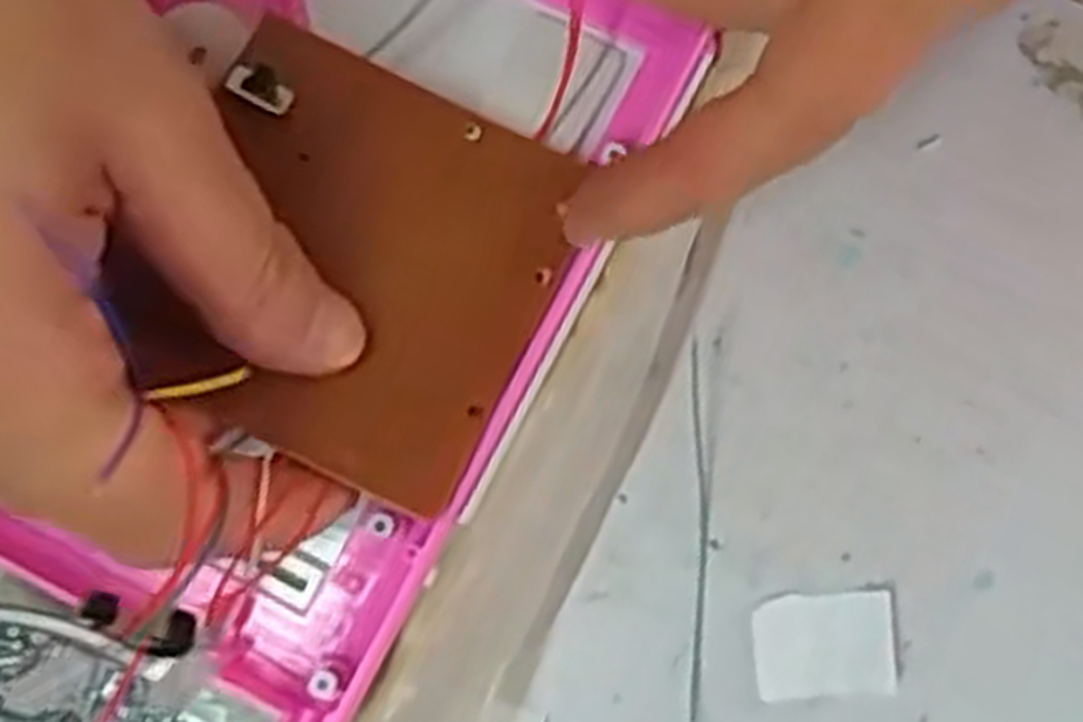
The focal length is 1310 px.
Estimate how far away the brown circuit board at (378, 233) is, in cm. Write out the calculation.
Edge pixels: (112, 239), (495, 422)
Real size ~ 7.8 cm
Size in the image = sqrt((495 - 112)**2 + (422 - 239)**2) = 424 px
Depth = focal length * real size / size in the image = 1310 * 7.8 / 424 = 24.1 cm
